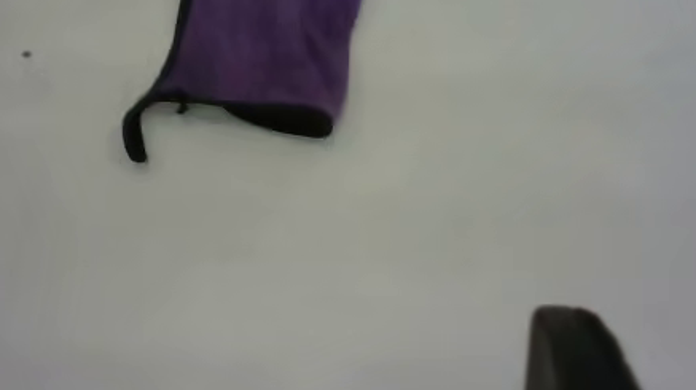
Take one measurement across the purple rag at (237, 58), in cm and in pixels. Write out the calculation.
Physical span ≈ 10.6 cm
Opposite edges: (172, 47), (347, 79)
Apparent span = √((347 - 172)² + (79 - 47)²) = 178 px
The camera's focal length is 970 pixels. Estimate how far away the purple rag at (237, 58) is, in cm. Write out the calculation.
Depth = focal length × physical span / apparent span = 970 × 10.6 / 178 = 57.8 cm
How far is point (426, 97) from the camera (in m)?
0.556
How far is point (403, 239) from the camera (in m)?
0.512
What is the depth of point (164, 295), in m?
0.502
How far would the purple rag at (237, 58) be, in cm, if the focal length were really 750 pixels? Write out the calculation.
Depth = focal length × physical span / apparent span = 750 × 10.6 / 178 = 44.7 cm
